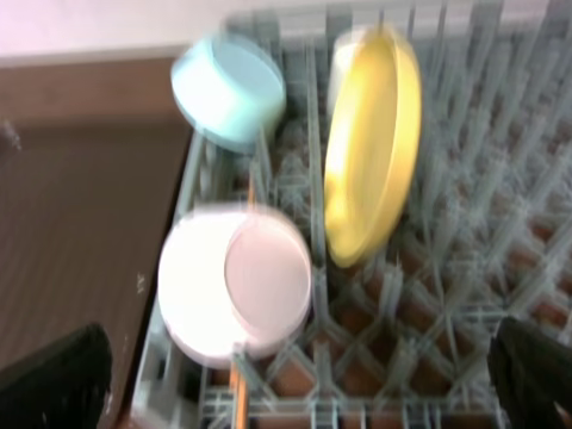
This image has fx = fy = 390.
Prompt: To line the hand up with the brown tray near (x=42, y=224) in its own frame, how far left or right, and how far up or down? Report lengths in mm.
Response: 288 millimeters left; 122 millimeters down.

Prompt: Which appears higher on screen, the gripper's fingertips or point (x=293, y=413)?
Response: The gripper's fingertips.

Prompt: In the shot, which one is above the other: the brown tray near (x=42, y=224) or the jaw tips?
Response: The brown tray near (x=42, y=224).

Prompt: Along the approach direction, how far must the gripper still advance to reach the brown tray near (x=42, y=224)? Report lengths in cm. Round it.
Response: 32 centimeters.

